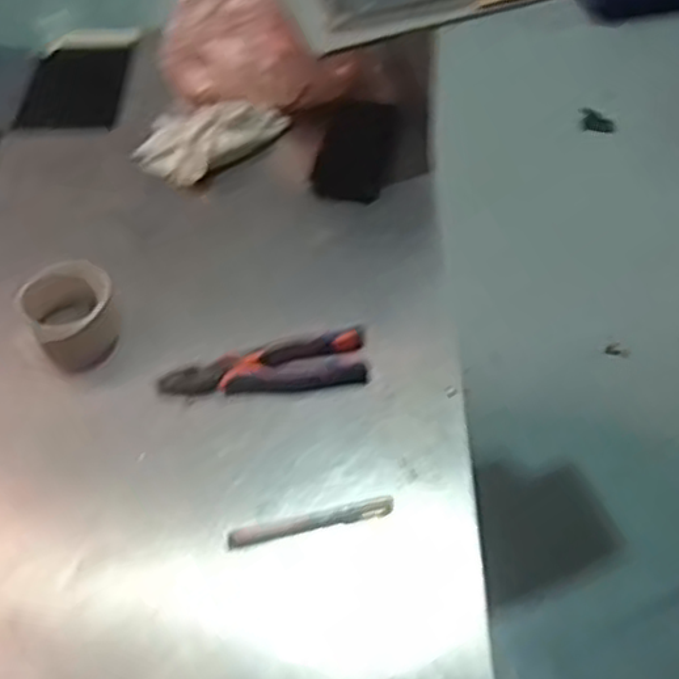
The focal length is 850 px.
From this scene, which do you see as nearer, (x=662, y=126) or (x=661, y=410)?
(x=661, y=410)

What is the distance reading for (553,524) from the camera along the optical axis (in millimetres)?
1540

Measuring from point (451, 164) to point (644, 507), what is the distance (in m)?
1.162

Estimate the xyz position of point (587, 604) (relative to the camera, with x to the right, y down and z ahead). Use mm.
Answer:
(436, 466, 1473)

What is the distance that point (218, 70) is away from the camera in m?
0.982

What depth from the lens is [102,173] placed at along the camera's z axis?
3.156ft

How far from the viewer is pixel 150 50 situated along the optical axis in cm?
105.1

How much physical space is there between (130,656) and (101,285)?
0.333m

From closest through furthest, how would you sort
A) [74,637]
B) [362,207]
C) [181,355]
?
1. [74,637]
2. [181,355]
3. [362,207]

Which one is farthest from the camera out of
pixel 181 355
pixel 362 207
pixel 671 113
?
pixel 671 113

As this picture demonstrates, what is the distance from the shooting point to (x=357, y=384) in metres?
0.795

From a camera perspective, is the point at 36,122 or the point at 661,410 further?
the point at 661,410

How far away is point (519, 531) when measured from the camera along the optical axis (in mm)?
1525

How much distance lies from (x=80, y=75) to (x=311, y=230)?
38.2 cm

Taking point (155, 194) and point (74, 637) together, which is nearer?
point (74, 637)

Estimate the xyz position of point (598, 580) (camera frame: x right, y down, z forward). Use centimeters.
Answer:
(46.3, 43.0, 149.9)

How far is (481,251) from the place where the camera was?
2.446 metres

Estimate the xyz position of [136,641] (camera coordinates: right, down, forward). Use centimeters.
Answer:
(-15.4, 23.1, 68.2)

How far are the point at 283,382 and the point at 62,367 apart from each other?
200 millimetres

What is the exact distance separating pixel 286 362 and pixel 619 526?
1053 millimetres

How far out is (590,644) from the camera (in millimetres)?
1432

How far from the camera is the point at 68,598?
698 mm

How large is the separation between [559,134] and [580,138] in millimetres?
62
